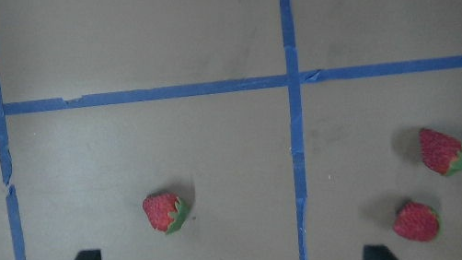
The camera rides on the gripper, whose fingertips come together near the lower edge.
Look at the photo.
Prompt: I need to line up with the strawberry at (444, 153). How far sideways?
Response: 17.7 centimeters to the right to line up with the strawberry at (444, 153).

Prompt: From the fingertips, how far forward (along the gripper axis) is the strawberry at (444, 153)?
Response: The strawberry at (444, 153) is 17.2 centimeters ahead.

